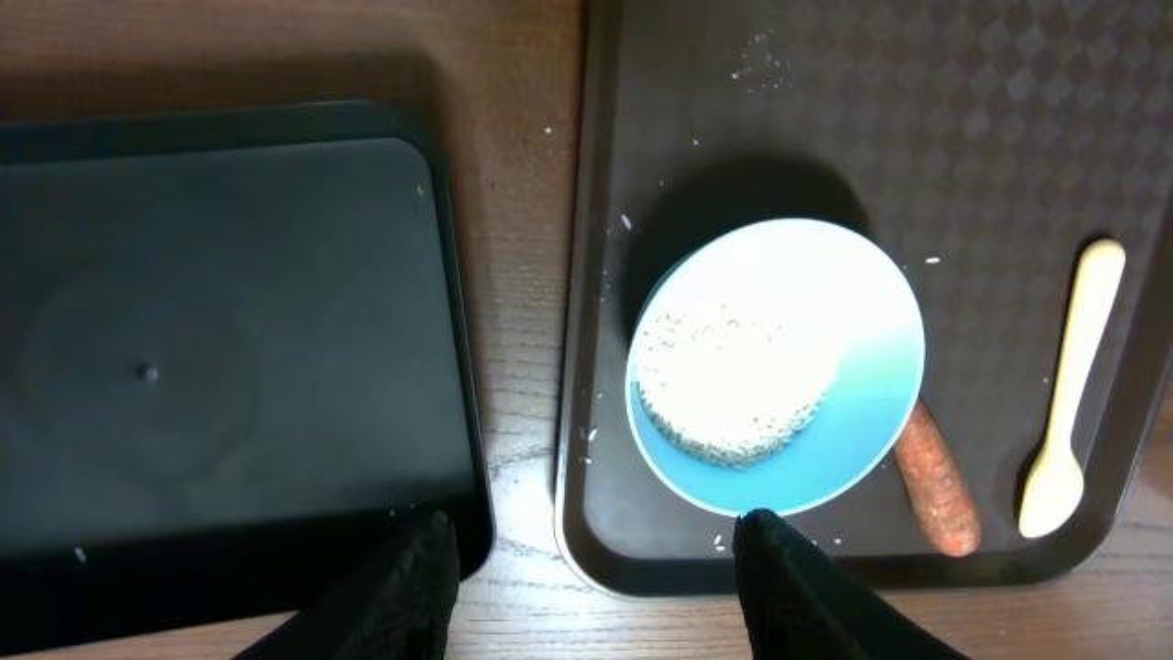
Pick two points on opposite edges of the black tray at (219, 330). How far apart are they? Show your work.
Actual span ≈ 20.8 cm
Edges: (214, 114), (249, 615)
Apparent span = √((249 − 214)² + (615 − 114)²) = 502 px
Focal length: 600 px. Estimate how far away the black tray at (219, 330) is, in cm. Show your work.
Distance = focal length × actual span ÷ apparent span = 600 × 20.8 ÷ 502 = 24.9 cm
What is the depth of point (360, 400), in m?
0.256
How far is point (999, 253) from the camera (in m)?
0.281
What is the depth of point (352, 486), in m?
0.265
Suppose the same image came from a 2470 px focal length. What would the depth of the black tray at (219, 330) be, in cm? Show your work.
Distance = focal length × actual span ÷ apparent span = 2470 × 20.8 ÷ 502 = 102.3 cm
